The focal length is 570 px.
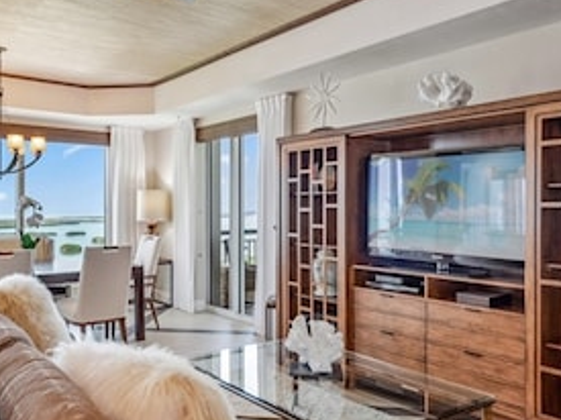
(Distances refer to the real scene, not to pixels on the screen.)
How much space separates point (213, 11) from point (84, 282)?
2.28m

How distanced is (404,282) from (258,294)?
200 cm

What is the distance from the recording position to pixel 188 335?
562 cm

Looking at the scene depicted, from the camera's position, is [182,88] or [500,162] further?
[182,88]

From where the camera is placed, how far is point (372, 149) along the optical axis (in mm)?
4224

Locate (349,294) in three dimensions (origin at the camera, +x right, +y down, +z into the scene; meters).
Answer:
(0.47, 0.59, 4.04)

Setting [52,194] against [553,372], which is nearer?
[553,372]

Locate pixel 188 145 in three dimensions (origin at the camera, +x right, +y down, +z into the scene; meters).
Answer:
(-1.09, -0.75, 6.61)

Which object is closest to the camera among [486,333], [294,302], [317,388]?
[317,388]

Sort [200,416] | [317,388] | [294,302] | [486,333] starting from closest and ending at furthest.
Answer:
[200,416] < [317,388] < [486,333] < [294,302]

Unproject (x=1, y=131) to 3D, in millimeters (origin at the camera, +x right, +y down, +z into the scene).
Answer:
(-3097, -869, 6091)

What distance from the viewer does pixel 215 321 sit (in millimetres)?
6286

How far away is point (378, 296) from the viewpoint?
386 cm

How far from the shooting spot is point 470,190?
140 inches

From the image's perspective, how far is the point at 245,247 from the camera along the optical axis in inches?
248

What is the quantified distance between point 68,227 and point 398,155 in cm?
455

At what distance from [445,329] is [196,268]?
153 inches

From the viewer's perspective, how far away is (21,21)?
4.07 metres

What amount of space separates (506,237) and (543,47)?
1140mm

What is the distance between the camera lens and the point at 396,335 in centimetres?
371

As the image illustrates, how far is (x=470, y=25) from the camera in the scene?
343 cm

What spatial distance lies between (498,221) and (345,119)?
1761 mm
